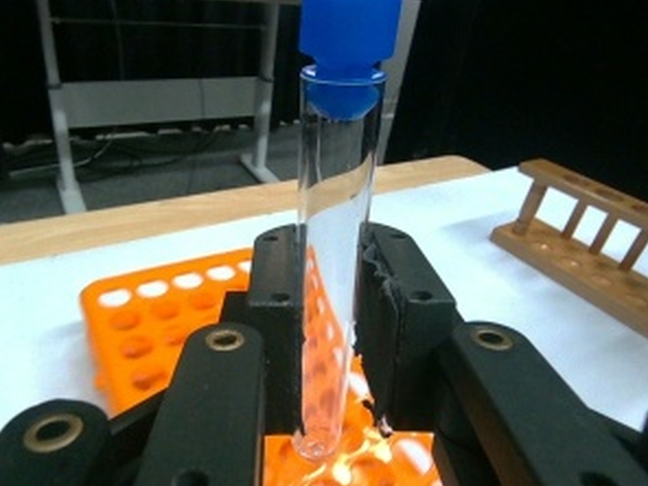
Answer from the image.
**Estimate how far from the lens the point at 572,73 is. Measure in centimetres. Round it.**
112 centimetres

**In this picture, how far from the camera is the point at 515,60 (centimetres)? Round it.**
124 centimetres

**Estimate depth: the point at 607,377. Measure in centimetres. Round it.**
35 centimetres

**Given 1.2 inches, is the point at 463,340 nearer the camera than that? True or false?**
false

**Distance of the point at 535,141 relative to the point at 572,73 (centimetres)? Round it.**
18 centimetres

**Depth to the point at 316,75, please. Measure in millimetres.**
69 millimetres

